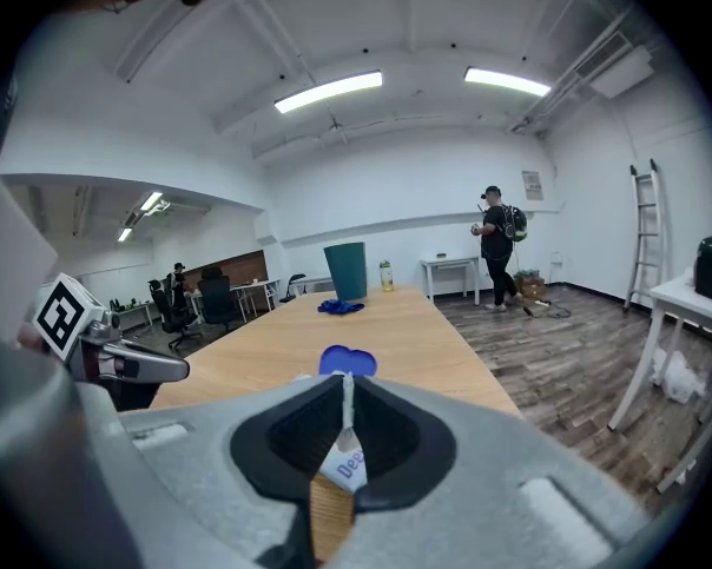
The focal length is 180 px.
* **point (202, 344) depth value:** 7 ft
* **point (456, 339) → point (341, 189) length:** 10 ft
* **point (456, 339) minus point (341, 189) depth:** -8 ft
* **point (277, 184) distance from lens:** 10 ft
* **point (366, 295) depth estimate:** 3 ft
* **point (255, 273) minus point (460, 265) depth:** 3 ft
